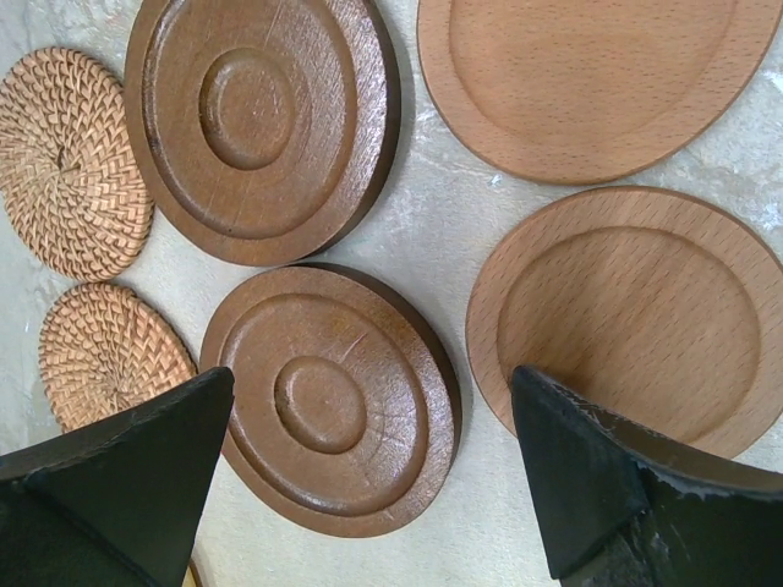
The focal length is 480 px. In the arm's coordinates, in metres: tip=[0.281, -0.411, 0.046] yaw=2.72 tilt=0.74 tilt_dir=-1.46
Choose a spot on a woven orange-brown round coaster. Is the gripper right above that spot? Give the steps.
Woven orange-brown round coaster: at (77, 201)
Spot straight below the gripper: (394, 360)
Gap right in the picture: about -0.152 m
Gap up in the picture: about 0.052 m
Picture right, in the arm's axes = (cos(yaw), sin(yaw)) = (cos(2.72), sin(2.72)) = (-0.912, 0.409)
Picture up, in the arm's axes = (-sin(yaw), cos(yaw)) = (-0.409, -0.912)
Move = gap right * picture right + gap up * picture up = -0.152 * (-0.912, 0.409) + 0.052 * (-0.409, -0.912) = (0.117, -0.110) m
New position = tip + move = (0.281, -0.411) + (0.117, -0.110) = (0.398, -0.521) m
Length of the move = sqrt(0.117^2 + (-0.110)^2) = 0.161 m
Lined up (within 0.02 m)? 0.161 >= 0.02, so no
